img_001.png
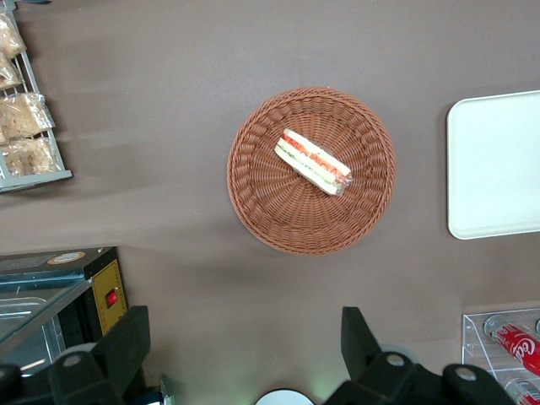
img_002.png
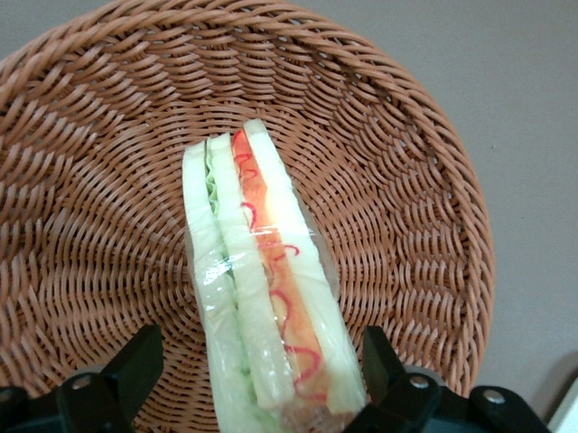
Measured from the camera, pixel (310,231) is 6 inches away.
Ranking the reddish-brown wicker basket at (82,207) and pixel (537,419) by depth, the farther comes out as the reddish-brown wicker basket at (82,207).
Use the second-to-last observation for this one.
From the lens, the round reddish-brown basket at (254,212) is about 24 inches away.
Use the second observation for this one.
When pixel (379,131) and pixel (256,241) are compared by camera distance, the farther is pixel (379,131).
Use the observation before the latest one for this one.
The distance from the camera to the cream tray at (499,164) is 24 inches.
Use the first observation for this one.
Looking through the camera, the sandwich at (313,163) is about 21 inches away.
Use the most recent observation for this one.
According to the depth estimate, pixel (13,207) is 7 inches from the camera.
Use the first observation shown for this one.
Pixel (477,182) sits 24 inches from the camera.
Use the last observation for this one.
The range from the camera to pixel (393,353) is 5 inches.
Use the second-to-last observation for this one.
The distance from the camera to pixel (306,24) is 22 inches.
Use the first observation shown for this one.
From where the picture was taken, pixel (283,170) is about 24 inches away.
